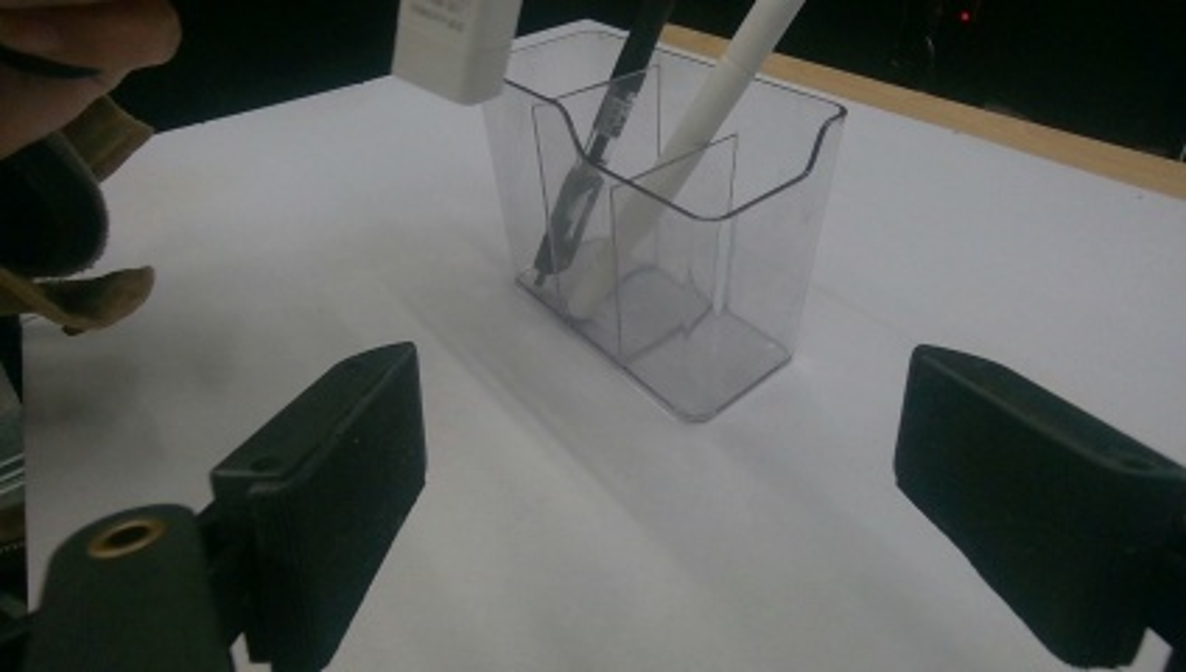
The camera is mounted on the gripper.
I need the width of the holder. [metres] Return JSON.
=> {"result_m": 0.129}
